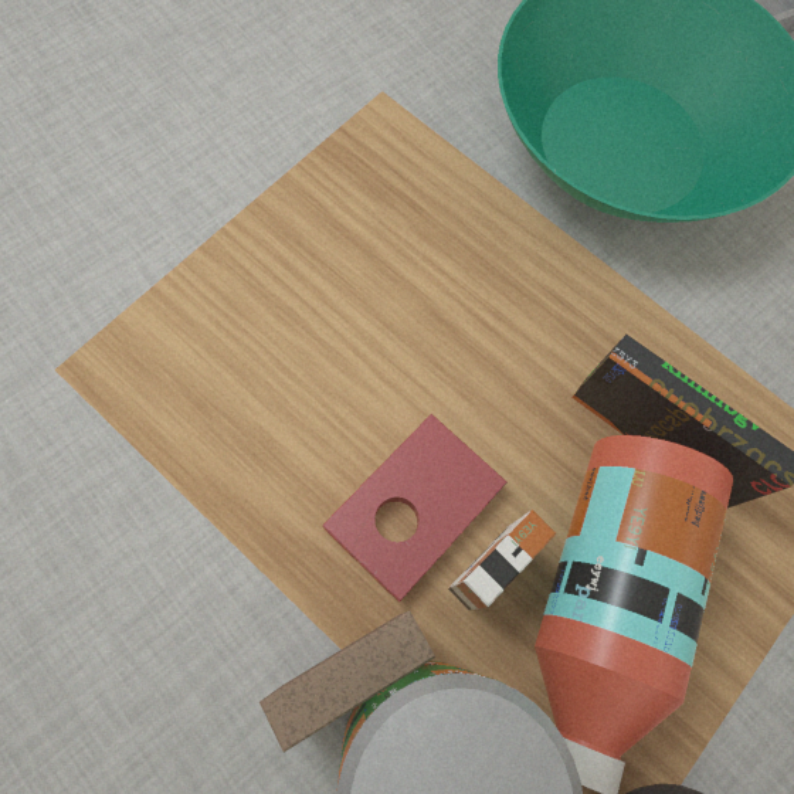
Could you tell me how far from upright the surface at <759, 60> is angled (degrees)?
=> 32
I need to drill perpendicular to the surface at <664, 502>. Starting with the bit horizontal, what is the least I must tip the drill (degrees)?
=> 81
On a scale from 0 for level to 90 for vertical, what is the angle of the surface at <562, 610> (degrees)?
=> 67
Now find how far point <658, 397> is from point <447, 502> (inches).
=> 4.2
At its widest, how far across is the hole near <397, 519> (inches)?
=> 0.8
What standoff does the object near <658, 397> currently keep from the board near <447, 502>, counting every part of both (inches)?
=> 2.4
